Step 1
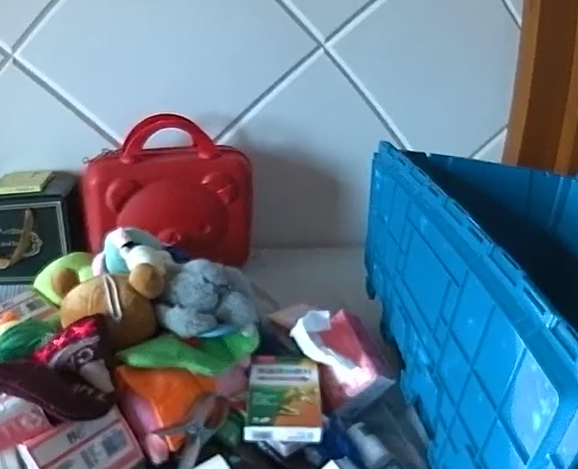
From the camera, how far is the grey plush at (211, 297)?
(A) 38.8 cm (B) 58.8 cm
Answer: (B) 58.8 cm
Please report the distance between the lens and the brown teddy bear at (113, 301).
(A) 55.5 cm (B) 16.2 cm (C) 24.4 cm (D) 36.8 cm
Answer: (A) 55.5 cm
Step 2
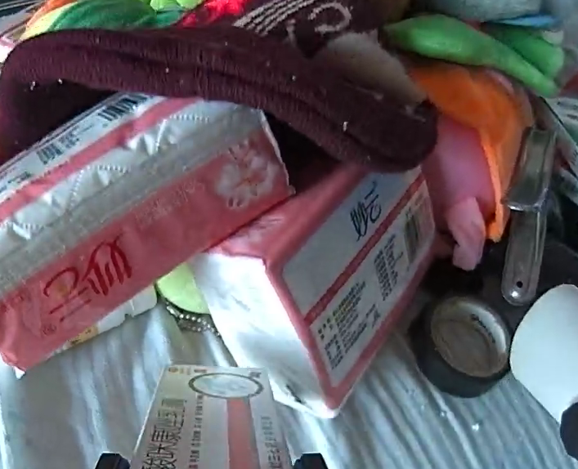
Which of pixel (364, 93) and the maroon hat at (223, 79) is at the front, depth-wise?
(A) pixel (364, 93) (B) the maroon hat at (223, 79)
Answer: (B) the maroon hat at (223, 79)
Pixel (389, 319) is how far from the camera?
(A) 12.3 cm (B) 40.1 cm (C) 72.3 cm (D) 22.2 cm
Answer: (D) 22.2 cm
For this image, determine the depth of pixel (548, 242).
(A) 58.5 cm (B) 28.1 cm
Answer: (B) 28.1 cm
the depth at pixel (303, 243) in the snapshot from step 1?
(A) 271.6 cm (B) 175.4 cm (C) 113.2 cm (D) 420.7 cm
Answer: (C) 113.2 cm
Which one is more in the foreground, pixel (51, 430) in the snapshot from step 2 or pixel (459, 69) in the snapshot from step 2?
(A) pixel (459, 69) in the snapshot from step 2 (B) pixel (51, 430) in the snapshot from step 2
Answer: (B) pixel (51, 430) in the snapshot from step 2
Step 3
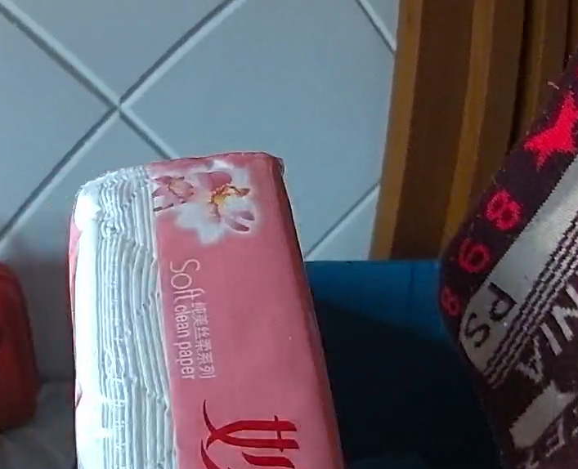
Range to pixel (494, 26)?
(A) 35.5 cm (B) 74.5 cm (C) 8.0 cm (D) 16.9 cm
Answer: (B) 74.5 cm
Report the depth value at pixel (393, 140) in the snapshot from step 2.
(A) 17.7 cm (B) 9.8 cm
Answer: (A) 17.7 cm
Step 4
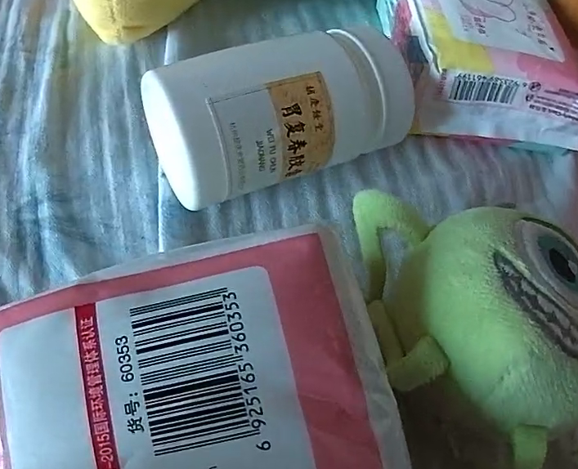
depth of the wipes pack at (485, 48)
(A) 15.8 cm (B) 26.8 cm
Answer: (A) 15.8 cm
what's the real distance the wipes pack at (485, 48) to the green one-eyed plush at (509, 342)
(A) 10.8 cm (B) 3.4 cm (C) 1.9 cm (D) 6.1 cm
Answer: (A) 10.8 cm
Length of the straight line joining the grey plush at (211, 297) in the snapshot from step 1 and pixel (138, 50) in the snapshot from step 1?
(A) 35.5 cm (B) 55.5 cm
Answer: (B) 55.5 cm
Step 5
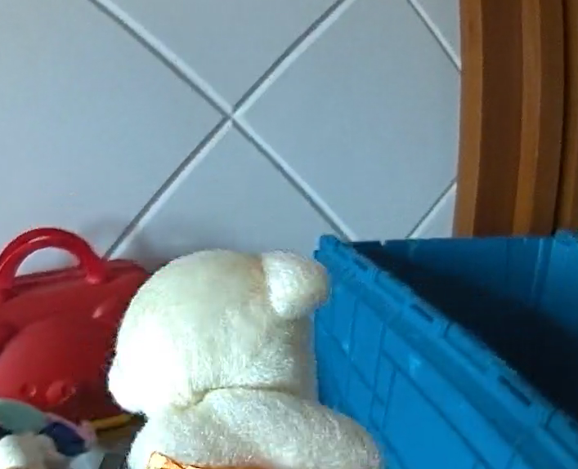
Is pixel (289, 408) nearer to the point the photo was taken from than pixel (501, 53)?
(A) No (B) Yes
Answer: (B) Yes
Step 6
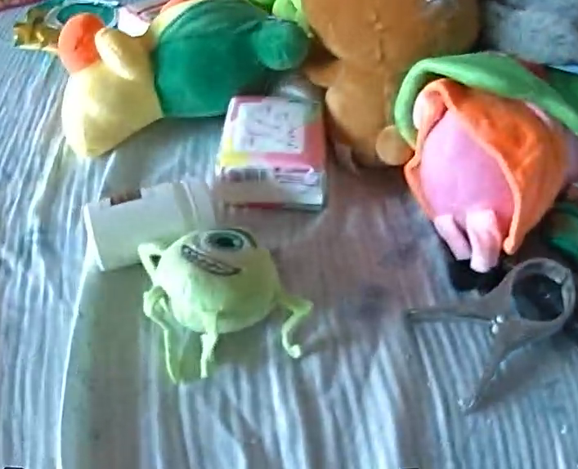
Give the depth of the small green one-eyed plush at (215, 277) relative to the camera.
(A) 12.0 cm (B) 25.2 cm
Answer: (B) 25.2 cm
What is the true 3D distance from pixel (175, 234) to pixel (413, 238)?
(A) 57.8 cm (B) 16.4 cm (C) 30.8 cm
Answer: (B) 16.4 cm
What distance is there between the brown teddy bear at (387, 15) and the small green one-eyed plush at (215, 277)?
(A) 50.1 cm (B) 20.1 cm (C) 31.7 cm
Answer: (B) 20.1 cm
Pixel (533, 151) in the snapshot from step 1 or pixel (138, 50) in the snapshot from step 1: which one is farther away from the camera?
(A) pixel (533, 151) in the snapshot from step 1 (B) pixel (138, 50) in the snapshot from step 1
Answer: (A) pixel (533, 151) in the snapshot from step 1
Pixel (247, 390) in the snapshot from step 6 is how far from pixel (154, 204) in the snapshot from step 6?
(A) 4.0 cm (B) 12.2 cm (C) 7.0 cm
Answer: (B) 12.2 cm
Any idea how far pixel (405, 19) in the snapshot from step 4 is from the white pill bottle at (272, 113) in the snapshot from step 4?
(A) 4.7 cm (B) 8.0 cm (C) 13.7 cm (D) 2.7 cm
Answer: (B) 8.0 cm
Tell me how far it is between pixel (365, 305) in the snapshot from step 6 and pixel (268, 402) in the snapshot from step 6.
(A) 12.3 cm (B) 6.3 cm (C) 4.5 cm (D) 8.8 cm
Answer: (D) 8.8 cm
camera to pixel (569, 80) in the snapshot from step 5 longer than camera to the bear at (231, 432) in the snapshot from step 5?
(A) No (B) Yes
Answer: (B) Yes
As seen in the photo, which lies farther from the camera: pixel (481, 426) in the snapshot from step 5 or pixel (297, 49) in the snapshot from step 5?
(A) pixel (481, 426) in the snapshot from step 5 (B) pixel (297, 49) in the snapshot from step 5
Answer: (B) pixel (297, 49) in the snapshot from step 5
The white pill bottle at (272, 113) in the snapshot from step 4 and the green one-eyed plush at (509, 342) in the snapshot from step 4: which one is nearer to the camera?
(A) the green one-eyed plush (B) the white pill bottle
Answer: (A) the green one-eyed plush
